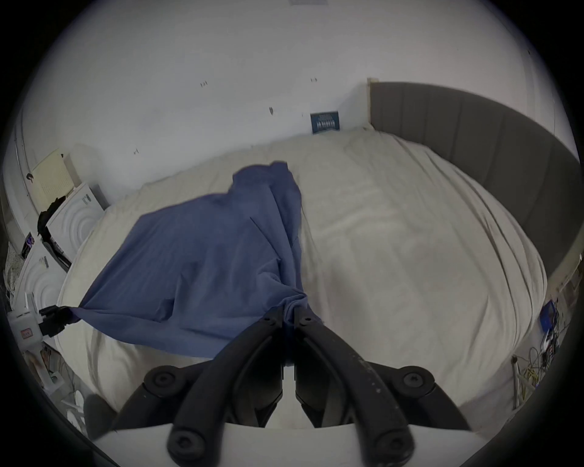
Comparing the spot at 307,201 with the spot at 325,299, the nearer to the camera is the spot at 325,299.
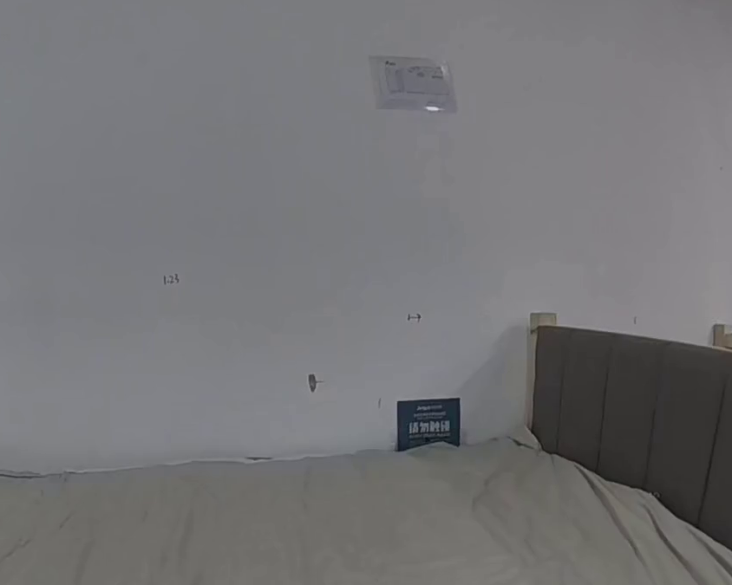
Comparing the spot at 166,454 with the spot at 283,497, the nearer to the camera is the spot at 283,497.
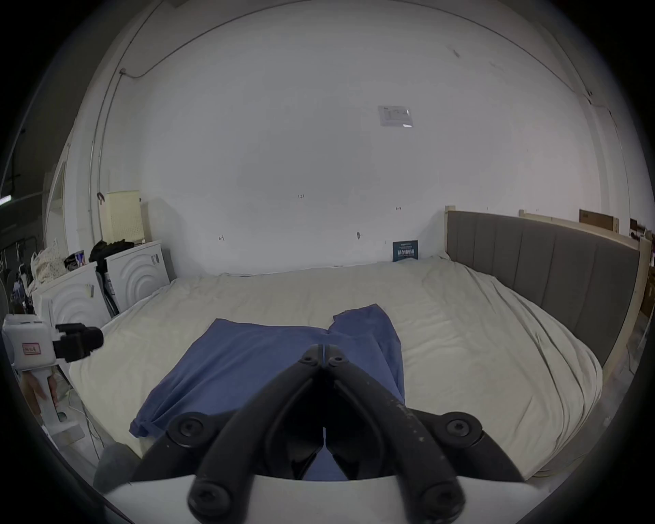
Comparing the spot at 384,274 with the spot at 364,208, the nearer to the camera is the spot at 384,274.
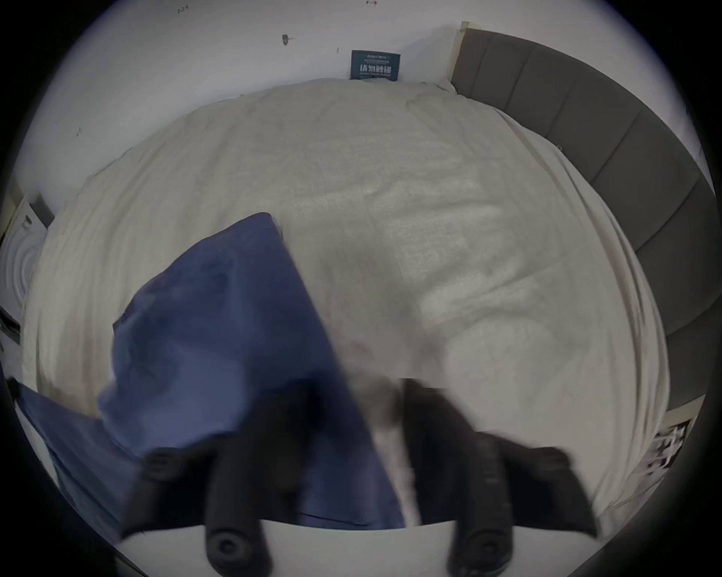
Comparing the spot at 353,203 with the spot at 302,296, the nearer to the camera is the spot at 302,296.
